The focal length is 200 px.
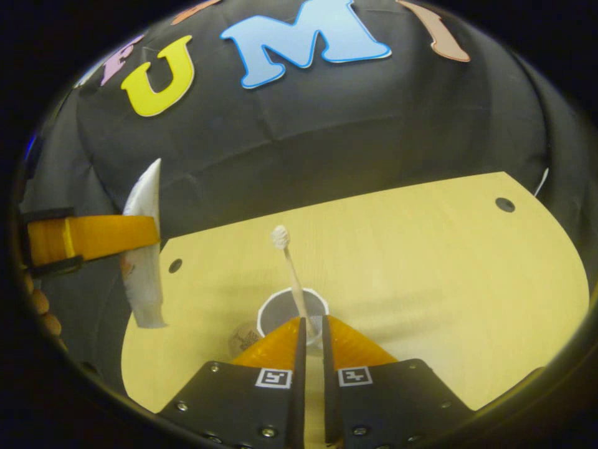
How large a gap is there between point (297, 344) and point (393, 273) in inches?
9.21

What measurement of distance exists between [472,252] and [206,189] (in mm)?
692

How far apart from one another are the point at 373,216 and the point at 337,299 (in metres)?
0.22

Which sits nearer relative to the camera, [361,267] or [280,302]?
[280,302]

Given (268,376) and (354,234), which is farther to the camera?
(354,234)

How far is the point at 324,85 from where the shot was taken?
0.34 meters

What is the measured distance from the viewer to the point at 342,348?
0.299 ft

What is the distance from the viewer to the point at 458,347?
14.3cm

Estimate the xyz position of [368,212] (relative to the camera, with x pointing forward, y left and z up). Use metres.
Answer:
(0.417, -0.151, 0.029)

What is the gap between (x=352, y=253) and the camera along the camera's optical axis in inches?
13.52

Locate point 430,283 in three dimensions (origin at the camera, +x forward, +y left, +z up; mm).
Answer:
(239, -194, -99)

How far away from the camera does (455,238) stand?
27.7 centimetres

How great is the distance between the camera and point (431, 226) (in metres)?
0.32

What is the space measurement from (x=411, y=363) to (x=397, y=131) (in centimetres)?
48.4

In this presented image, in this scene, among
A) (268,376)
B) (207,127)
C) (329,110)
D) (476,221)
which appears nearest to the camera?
(268,376)

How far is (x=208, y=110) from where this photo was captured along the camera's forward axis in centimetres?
40.3

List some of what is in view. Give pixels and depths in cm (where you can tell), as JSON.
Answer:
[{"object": "round brownish coaster", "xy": [243, 340], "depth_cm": 26.3}, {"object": "pale desktop", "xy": [443, 262], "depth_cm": 25.5}, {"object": "cup", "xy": [271, 312], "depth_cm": 20.5}, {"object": "white toothbrush", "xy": [288, 262]}, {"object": "tube", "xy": [143, 262]}]

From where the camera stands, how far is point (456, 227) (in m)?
0.29
